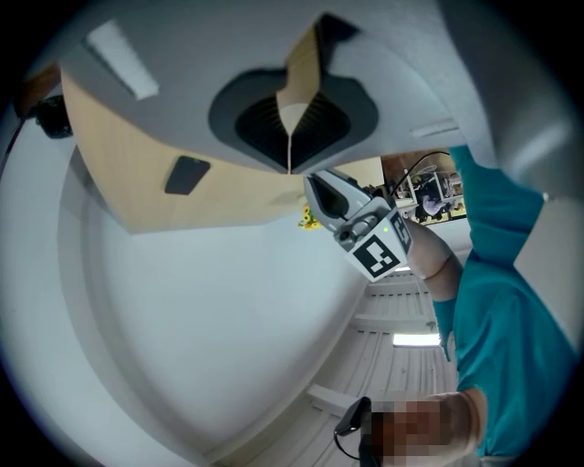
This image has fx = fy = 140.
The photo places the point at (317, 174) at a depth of 189 mm.
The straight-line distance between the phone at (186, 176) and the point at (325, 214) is 318 mm.
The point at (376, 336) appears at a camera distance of 1896 mm.
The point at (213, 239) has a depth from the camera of 870 mm.
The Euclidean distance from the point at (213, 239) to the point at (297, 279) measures 924 mm.
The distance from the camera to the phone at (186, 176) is 261 mm.
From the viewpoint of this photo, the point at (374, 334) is 1961 mm away.
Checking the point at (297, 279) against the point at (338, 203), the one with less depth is the point at (338, 203).
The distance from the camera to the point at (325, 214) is 222 mm.
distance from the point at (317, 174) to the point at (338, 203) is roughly 68 mm
